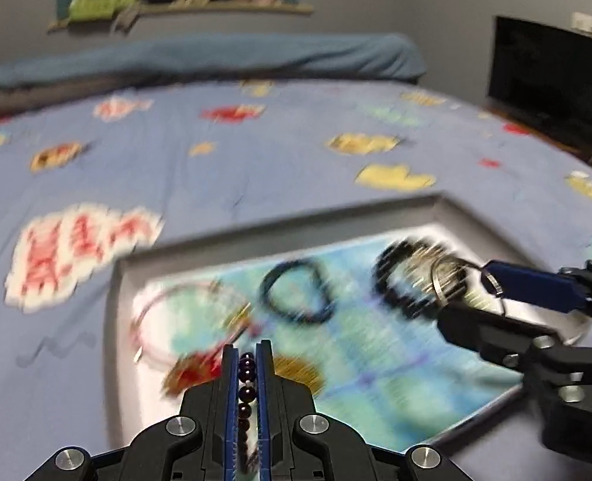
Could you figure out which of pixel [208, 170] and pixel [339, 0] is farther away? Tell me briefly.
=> Pixel [339, 0] is further.
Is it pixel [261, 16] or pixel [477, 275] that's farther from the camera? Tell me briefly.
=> That's pixel [261, 16].
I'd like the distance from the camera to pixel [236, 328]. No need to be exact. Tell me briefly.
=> Pixel [236, 328] sits about 22 cm away.
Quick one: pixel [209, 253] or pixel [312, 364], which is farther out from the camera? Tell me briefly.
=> Pixel [209, 253] lies farther out.
